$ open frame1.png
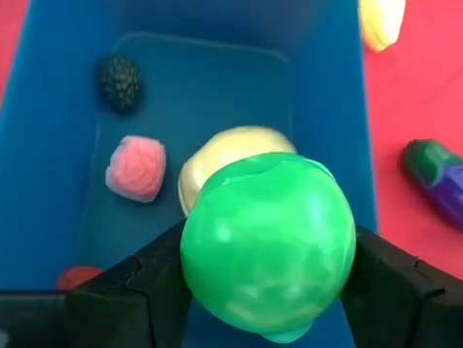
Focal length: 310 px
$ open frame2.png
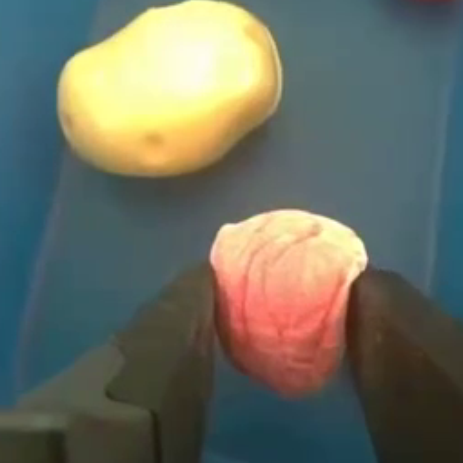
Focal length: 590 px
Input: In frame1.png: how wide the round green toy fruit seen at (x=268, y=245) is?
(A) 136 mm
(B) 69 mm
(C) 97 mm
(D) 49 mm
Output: (D)
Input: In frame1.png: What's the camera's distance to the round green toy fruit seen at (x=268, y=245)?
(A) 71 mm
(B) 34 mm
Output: (A)
